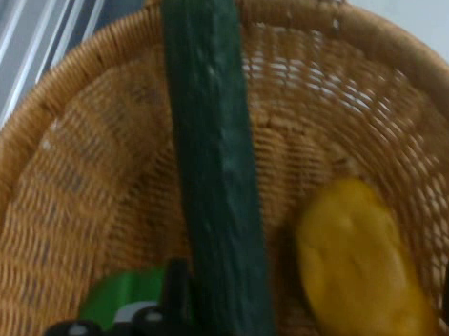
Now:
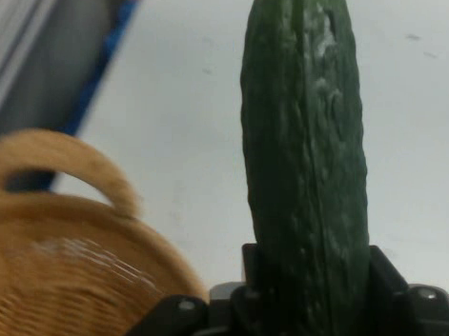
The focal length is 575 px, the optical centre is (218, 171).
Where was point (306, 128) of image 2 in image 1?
moved
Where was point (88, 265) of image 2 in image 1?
[275, 84]
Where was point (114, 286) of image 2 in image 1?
[309, 107]
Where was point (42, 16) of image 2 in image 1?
out of view
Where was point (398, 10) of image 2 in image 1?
out of view
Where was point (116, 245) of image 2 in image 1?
[315, 48]
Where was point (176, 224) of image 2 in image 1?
hidden
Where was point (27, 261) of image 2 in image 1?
hidden
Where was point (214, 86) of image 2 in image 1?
out of view
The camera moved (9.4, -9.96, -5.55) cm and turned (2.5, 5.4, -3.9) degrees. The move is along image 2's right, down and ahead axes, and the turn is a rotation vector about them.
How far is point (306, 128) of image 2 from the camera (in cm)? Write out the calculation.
Match in image 1: it moved, so can't triangulate
Depth by eye ~ 13.8 cm
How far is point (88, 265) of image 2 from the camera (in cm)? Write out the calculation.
Match in image 1: (275, 84)
Lens distortion: small
Without the rotation = (275, 84) rotated by (-2.5, -5.4, 3.9) degrees = (225, 112)
Disparity in y = 112 - 265 = -153 px
Pixels from centre = 112 - 171 = -59 px
Depth = (focal length * move down - pixels from centre * move ahead) / disparity = (575 * (-9.96) - (-59) * (-5.55)) / (-153) = (-5727 - 327.45) / (-153) = -6054.45 / (-153) = 39.6 cm
